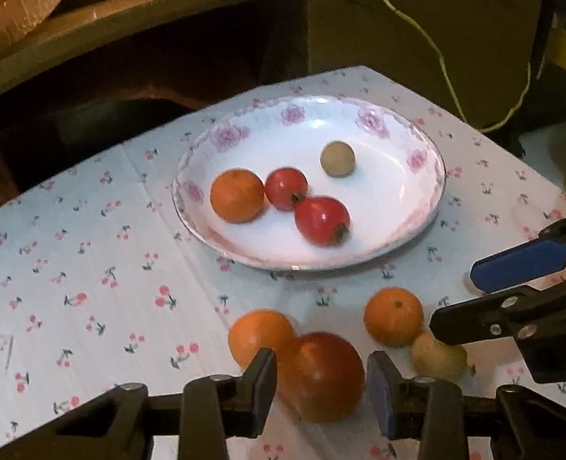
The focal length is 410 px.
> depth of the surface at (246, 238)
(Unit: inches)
10.3 in
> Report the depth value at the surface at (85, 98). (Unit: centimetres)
37.6 cm
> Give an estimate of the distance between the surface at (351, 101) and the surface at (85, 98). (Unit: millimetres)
270 mm
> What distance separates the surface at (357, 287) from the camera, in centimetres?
23.8 cm
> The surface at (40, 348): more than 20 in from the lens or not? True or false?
False
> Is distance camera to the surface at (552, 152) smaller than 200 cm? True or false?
True
